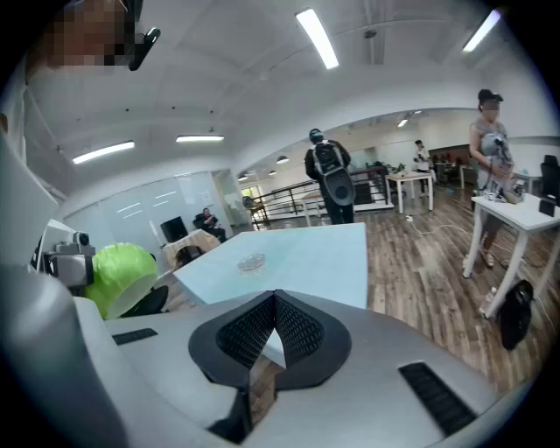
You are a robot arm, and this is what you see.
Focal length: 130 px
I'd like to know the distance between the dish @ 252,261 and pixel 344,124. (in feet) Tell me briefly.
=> Roughly 10.5ft.
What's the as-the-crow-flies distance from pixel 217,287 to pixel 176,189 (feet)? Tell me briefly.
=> Estimated: 11.5ft.
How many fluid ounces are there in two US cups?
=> Two US cups hold 16 US fluid ounces.
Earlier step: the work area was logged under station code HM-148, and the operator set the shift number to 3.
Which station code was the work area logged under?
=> HM-148.
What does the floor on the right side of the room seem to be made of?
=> It seems to be made of wood or wood-look planks.
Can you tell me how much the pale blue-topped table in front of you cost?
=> I can't tell its price from the photo.
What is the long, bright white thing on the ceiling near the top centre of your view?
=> A ceiling light.
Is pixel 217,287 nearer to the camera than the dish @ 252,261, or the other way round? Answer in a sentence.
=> That would be pixel 217,287.
